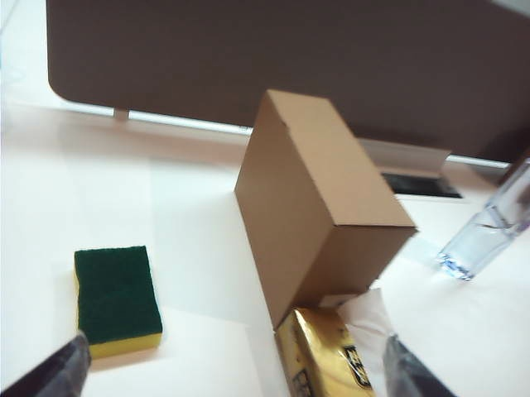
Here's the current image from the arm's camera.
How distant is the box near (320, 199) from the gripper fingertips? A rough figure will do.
about 25 cm

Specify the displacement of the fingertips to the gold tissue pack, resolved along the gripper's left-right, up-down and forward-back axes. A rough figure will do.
right 5 cm, down 22 cm and forward 17 cm

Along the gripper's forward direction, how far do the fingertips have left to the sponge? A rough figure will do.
about 20 cm

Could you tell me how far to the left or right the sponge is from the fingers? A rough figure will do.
left 14 cm

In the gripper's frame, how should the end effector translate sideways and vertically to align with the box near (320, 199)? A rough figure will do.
right 5 cm and down 8 cm

